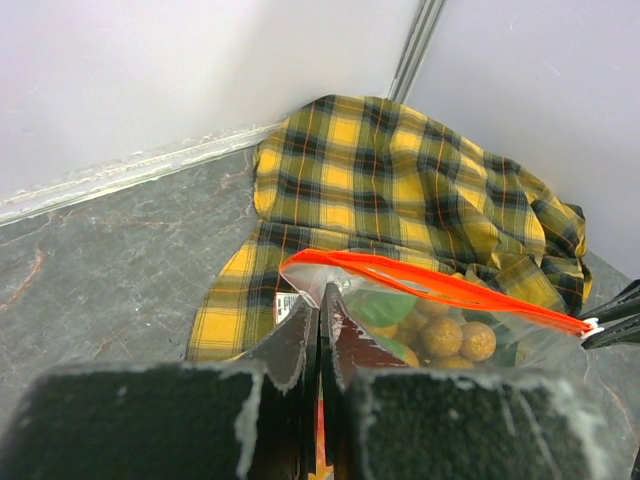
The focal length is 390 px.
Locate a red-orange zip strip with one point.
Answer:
[440,286]

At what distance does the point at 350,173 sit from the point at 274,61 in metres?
0.226

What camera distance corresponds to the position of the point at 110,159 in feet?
1.807

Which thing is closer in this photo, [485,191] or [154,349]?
[154,349]

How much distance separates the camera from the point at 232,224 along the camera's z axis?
56.2cm

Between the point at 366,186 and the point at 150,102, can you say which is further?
the point at 366,186

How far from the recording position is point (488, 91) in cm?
79.5

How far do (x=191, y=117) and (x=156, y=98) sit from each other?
0.069m

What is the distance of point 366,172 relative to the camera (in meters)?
0.713

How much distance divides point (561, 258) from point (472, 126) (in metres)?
0.362

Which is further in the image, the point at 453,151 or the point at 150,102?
the point at 453,151

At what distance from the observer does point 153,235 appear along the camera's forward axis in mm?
516

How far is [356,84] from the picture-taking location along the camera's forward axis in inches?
33.01

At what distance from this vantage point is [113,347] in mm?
408

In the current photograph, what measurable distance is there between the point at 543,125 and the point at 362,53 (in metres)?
0.381

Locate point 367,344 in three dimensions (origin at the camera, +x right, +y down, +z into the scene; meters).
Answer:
(0.009, 0.024, 0.089)

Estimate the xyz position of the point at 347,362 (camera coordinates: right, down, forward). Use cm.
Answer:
(0.4, 2.5, 7.8)

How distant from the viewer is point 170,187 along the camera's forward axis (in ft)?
1.909
